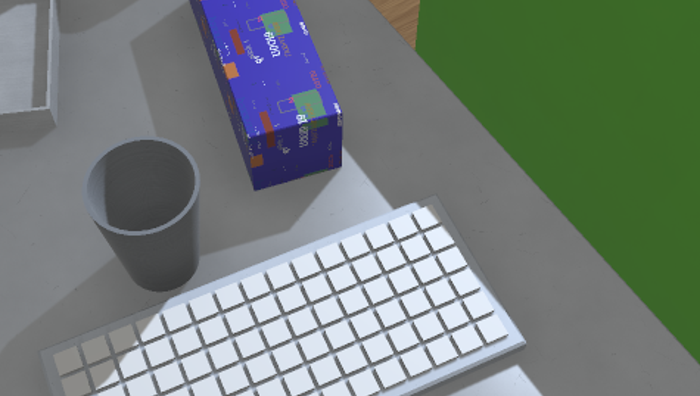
- Tell me which of point 22,24 and the cup near 148,200 is more distant from the lens.
- Point 22,24
- Is the keyboard near 276,356 less than 100 cm from the camera? Yes or no?
- Yes
- how far between the keyboard near 276,356 and the cup near 148,200
- 14.4 cm
